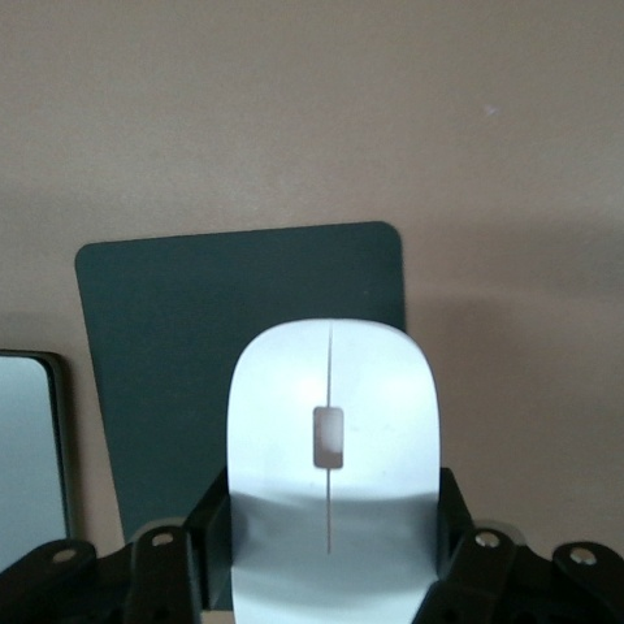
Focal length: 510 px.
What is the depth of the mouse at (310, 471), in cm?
13.6
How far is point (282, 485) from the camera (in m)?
0.13
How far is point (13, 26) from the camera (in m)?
0.23
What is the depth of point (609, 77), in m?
0.21
